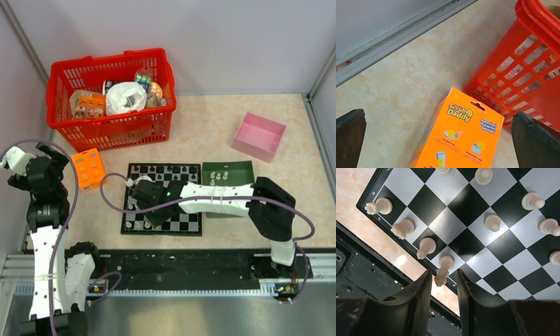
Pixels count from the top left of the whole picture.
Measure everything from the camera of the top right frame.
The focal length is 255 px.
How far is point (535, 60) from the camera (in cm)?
29.0
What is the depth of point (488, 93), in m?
0.399
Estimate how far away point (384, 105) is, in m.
0.399
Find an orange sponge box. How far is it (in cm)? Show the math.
Position in the image: (457, 146)
Edges: (429, 133), (491, 164)
Apparent span = √((491 − 429)² + (164 − 133)²) = 69 px
Physical span ≈ 10.3 cm
Depth = focal length × physical span / apparent span = 255 × 10.3 / 69 = 38.1 cm
